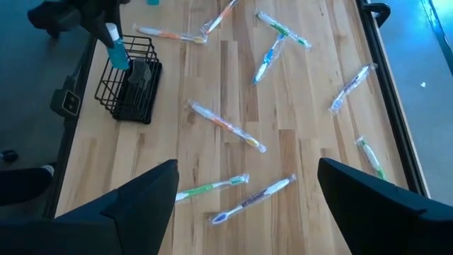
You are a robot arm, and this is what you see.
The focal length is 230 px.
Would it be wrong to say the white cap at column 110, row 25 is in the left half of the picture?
no

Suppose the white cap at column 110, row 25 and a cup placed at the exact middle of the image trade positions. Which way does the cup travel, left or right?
left

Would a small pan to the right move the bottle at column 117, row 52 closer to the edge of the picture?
yes

